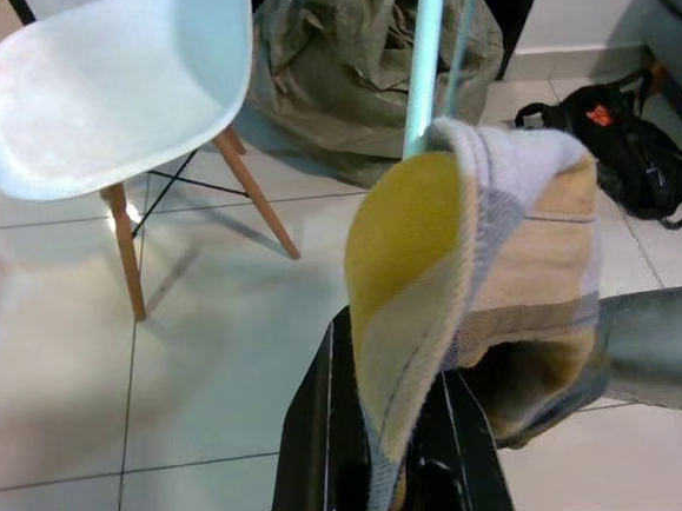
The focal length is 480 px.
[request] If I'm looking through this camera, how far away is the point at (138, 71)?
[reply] 84.4 cm
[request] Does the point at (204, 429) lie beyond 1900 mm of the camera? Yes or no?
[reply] no
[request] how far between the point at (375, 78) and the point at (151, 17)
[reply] 41.8 cm
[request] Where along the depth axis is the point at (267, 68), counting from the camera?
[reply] 101.5 cm
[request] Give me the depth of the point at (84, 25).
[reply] 85.7 cm
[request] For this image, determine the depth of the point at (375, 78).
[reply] 88.1 cm
